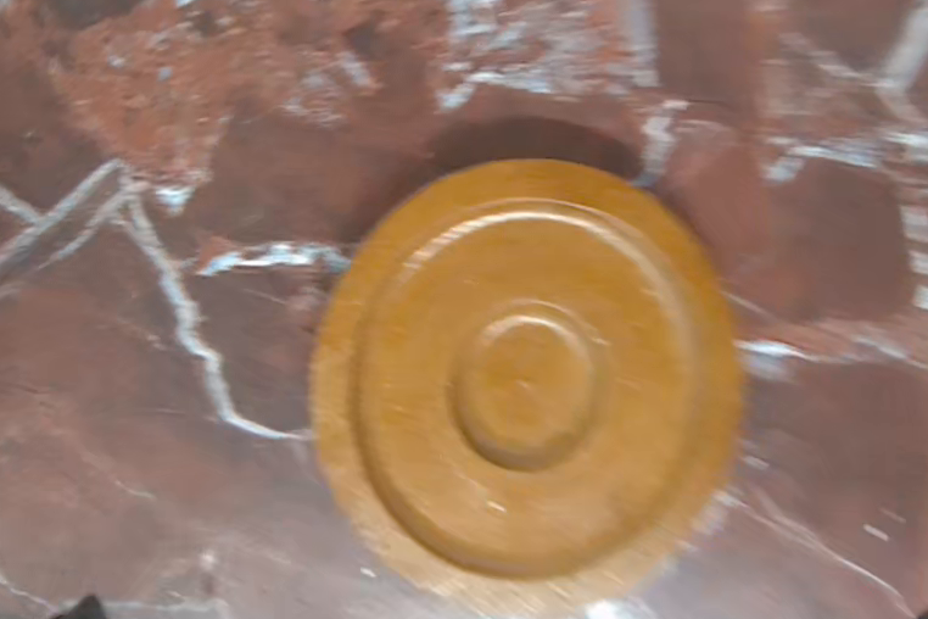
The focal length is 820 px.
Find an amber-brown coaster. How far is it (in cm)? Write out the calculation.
Location: (526, 375)
Edge pixels: (428, 587), (629, 185)
Apparent size = √((629 − 428)² + (587 − 185)²) = 449 px
Physical size ≈ 10.8 cm
Distance from the camera = focal length × physical size / apparent size = 820 × 10.8 / 449 = 19.7 cm
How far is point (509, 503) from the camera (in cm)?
21.2
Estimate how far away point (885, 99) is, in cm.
22.3
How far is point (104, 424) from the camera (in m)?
0.212
